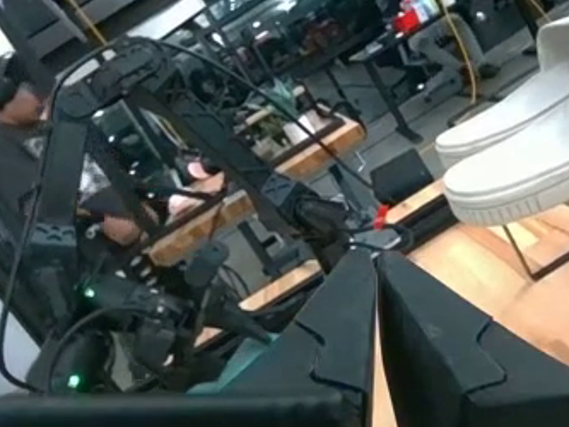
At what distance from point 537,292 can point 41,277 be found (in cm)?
47.6

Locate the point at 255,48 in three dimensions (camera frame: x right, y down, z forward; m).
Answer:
(-0.234, -1.371, 4.577)

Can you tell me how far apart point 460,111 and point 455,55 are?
1.950 feet

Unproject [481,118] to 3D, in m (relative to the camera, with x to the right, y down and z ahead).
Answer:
(0.169, -0.082, 0.462)

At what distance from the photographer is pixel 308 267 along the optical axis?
88.8 cm

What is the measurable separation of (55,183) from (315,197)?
30.4 cm

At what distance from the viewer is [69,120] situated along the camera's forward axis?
602 mm

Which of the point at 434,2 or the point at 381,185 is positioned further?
the point at 434,2

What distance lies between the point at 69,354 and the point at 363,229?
402mm

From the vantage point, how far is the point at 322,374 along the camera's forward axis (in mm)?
61

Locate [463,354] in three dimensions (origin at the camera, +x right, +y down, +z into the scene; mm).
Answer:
(21, 17, 65)

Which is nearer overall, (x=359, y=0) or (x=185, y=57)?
(x=185, y=57)

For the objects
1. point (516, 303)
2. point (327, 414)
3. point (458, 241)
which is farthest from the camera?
point (458, 241)

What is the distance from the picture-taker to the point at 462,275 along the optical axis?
61.7 centimetres

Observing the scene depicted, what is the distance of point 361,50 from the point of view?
4518 millimetres

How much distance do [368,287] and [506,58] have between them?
494.5 cm

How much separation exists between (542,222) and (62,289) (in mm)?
517

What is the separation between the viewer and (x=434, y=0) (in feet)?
13.703

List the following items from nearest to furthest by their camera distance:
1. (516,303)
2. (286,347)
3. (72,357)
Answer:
(286,347) < (516,303) < (72,357)

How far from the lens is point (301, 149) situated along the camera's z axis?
5.950ft

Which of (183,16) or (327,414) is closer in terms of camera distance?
(327,414)

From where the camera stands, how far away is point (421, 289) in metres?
0.084

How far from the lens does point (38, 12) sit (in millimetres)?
2199
